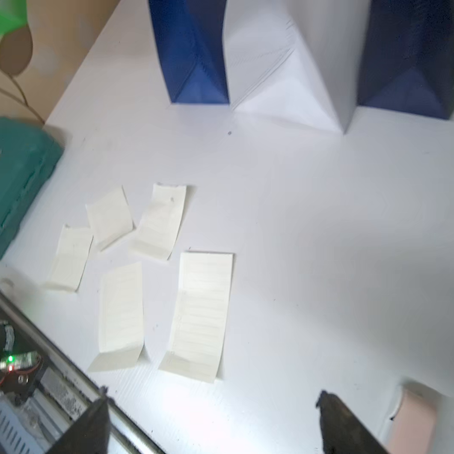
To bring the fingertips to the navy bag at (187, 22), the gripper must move 1 inch left, 6 inches up and 15 inches forward.
